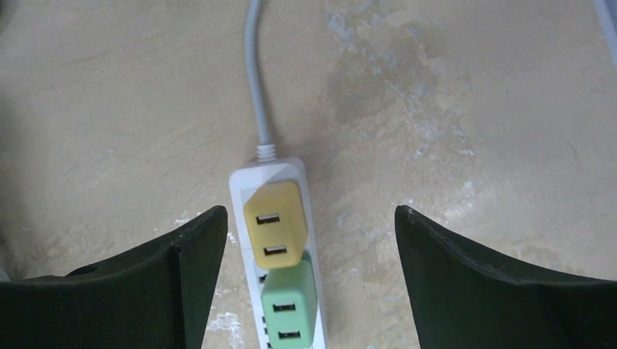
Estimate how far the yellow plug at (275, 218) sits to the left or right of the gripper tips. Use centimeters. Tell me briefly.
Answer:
Taken left-right from the claw, the yellow plug at (275, 218) is located 1.9 centimeters left.
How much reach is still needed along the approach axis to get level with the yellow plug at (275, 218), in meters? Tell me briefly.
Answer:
The approach-axis offset between the TCP and the yellow plug at (275, 218) is 0.008 meters.
